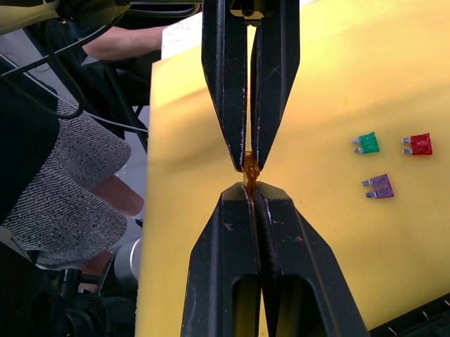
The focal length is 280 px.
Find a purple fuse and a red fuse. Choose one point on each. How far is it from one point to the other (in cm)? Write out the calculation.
Purple fuse: pixel (378, 187), depth ~ 20.7 cm
Red fuse: pixel (420, 144), depth ~ 21.5 cm
Difference across the image ~ 5.0 cm
Depth difference = 21.5 - 20.7 = 0.8 cm
Distance = sqrt(difference across the image**2 + depth difference**2) = sqrt(5.0**2 + 0.8**2) = 5.1 cm
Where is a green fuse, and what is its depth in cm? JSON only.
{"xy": [367, 142], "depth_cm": 23.1}
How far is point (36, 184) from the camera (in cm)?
48.7
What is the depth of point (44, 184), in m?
0.500
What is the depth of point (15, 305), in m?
0.221
